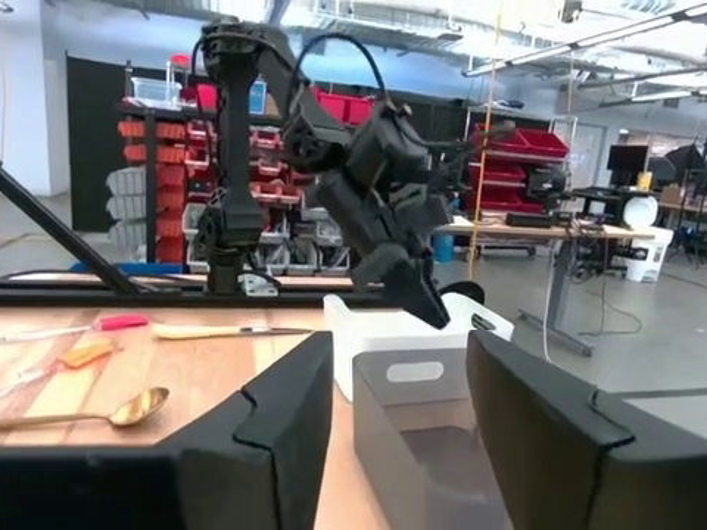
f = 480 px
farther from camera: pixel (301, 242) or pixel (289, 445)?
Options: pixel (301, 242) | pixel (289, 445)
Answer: pixel (301, 242)
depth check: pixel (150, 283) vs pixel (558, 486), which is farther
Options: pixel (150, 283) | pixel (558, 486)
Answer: pixel (150, 283)
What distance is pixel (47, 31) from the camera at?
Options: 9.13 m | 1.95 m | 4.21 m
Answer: 4.21 m
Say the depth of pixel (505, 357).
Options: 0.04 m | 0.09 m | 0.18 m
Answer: 0.09 m
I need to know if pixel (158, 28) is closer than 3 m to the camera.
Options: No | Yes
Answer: No
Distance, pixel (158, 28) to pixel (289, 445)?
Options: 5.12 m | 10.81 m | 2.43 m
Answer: 5.12 m
